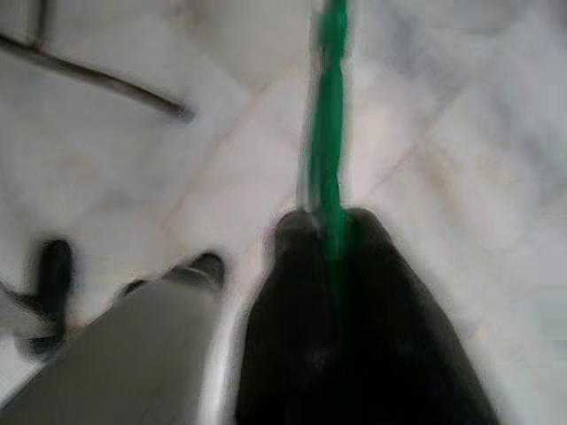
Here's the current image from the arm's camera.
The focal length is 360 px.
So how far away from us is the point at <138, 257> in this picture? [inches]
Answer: 24.9
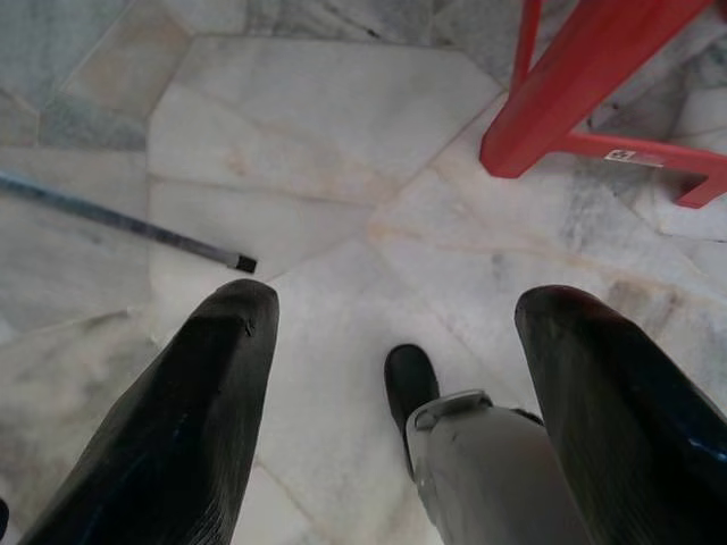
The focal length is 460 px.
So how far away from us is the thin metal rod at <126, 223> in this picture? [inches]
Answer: 26.3
